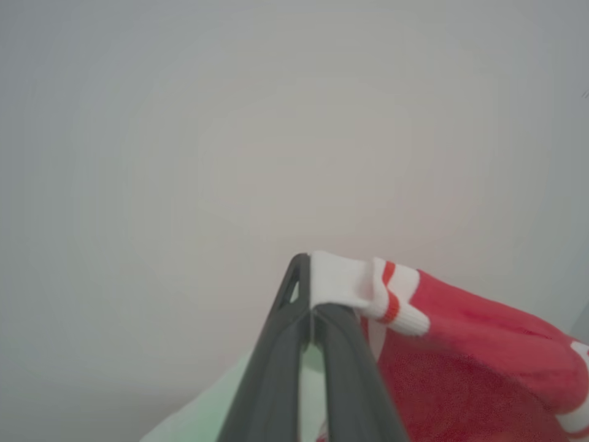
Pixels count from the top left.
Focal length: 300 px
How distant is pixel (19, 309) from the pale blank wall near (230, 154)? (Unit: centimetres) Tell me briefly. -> The straight-line distance between the pale blank wall near (230, 154) and pixel (19, 309) is 22.1 cm.
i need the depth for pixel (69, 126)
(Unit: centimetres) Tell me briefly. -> Pixel (69, 126) sits 23.9 cm from the camera.
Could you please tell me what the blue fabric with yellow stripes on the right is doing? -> The fabric on the right is actually red with white stripes, and it is draped with one end up at the gripper's tip.
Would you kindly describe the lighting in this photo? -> The lighting is soft and rather dim, without harsh shadows.
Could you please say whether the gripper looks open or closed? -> The gripper looks closed, or nearly so, with its fingers together at the tip.
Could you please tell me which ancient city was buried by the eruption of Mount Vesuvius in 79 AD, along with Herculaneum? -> That city was Pompeii.
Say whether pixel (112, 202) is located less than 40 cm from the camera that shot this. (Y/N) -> Y
